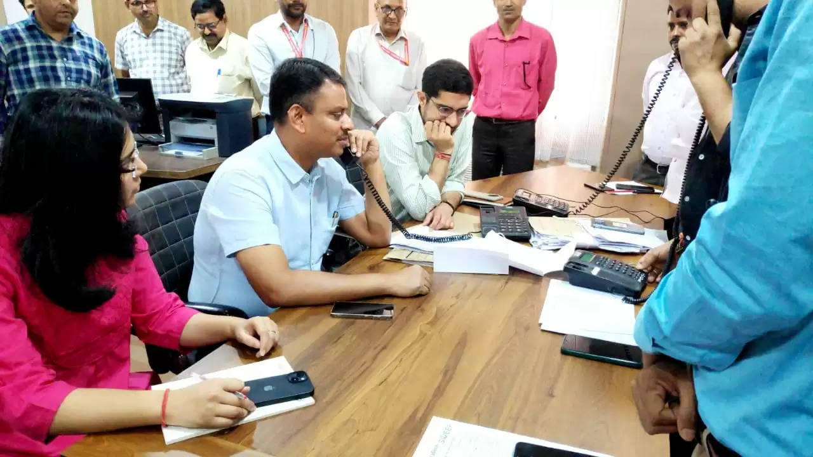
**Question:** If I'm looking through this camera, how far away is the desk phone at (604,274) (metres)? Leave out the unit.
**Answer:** 1.63

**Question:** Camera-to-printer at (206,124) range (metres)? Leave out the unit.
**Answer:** 2.91

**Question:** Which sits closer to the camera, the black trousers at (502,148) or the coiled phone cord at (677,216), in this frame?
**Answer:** coiled phone cord

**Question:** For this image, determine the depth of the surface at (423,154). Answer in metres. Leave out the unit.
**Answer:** 2.39

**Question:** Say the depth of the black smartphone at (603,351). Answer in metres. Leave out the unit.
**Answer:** 1.41

